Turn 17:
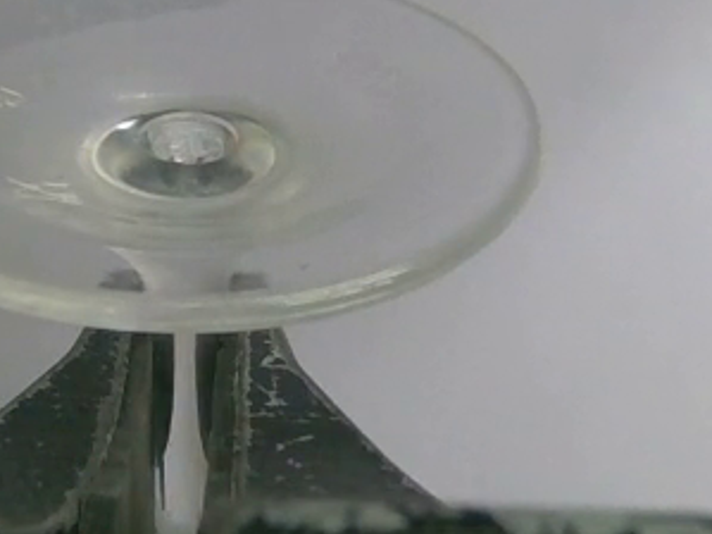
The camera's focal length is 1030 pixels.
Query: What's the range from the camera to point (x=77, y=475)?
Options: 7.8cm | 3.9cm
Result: 7.8cm
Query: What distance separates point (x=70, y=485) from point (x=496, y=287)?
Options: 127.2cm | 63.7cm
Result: 63.7cm
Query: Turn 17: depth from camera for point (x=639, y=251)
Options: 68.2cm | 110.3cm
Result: 68.2cm
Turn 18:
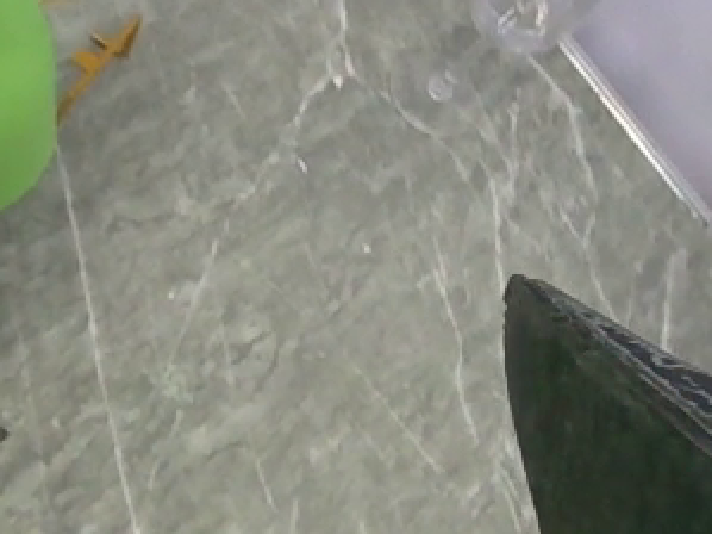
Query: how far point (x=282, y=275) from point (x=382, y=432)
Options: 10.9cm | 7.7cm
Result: 10.9cm
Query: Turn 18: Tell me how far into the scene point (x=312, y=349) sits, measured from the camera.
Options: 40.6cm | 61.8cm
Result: 61.8cm
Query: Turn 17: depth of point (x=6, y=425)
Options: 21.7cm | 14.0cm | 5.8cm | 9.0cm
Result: 9.0cm
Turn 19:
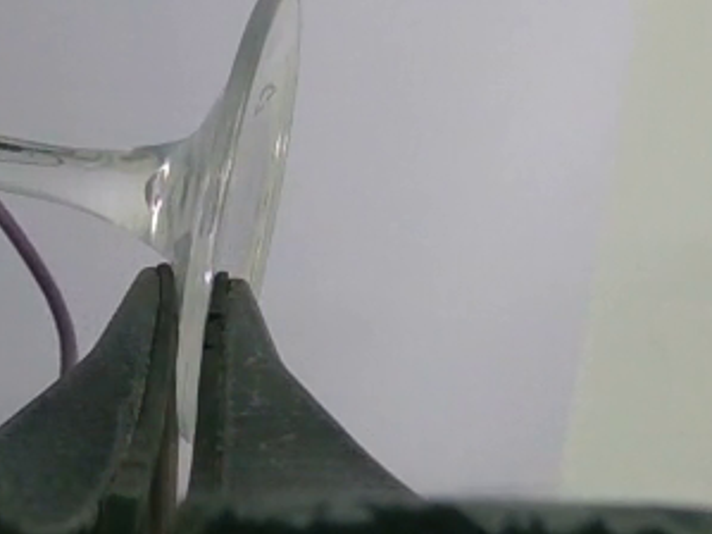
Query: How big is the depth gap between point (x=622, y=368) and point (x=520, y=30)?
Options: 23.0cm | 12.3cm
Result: 23.0cm
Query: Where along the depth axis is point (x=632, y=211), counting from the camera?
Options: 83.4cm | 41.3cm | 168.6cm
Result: 83.4cm
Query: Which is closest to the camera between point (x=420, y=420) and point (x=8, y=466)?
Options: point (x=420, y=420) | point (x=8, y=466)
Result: point (x=8, y=466)
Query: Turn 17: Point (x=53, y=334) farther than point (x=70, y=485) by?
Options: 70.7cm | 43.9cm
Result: 70.7cm
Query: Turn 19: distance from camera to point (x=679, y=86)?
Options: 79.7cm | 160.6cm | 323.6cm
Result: 79.7cm
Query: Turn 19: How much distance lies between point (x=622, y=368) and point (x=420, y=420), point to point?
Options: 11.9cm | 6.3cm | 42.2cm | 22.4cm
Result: 22.4cm
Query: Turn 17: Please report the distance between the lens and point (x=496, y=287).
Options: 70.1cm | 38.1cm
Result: 70.1cm
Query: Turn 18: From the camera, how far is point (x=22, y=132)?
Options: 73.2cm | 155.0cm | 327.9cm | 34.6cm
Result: 34.6cm
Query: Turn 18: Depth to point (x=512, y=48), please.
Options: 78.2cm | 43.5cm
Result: 78.2cm
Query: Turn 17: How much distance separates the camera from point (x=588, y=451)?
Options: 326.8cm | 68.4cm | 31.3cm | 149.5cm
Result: 68.4cm
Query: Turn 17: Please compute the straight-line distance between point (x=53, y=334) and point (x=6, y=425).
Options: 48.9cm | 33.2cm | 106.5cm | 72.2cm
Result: 72.2cm
